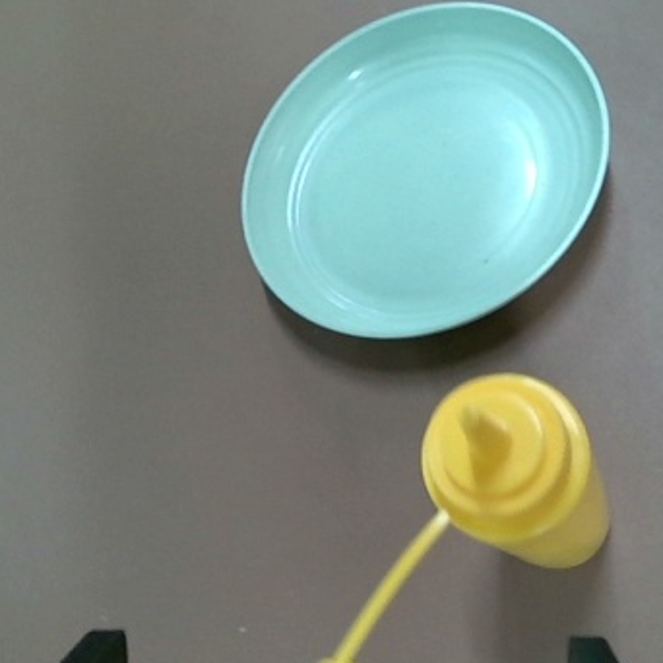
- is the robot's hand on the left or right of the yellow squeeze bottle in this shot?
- left
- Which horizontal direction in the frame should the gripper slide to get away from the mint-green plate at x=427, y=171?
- left
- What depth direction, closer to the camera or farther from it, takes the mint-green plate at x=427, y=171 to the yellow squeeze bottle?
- closer
